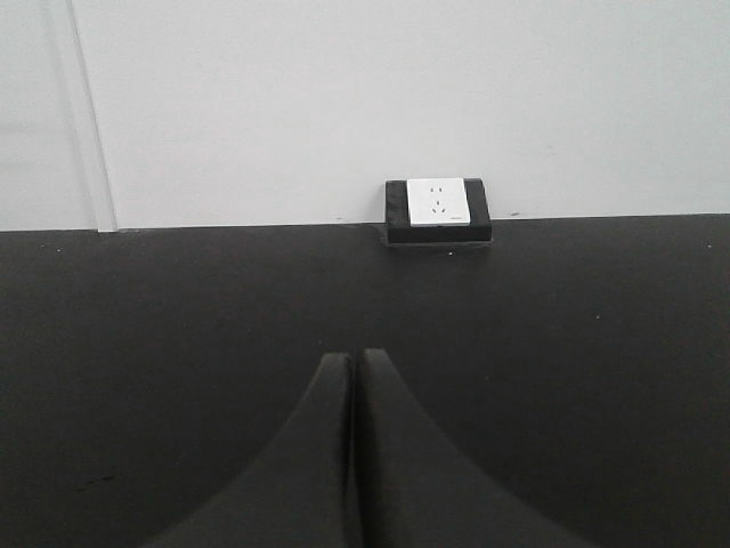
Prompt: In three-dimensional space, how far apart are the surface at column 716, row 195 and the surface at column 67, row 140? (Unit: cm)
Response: 98.1 cm

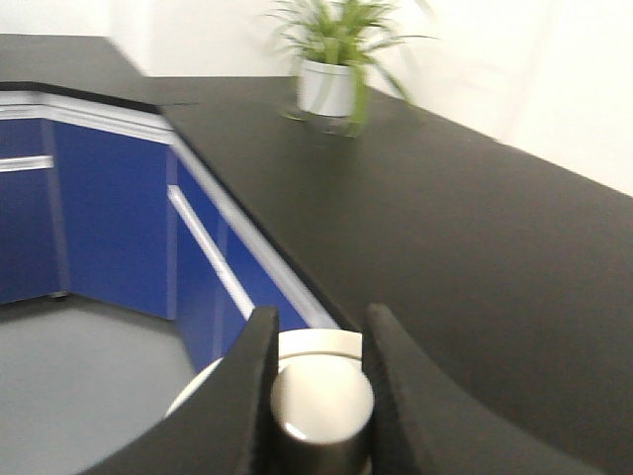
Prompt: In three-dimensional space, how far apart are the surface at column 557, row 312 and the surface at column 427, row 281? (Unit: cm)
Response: 16.1 cm

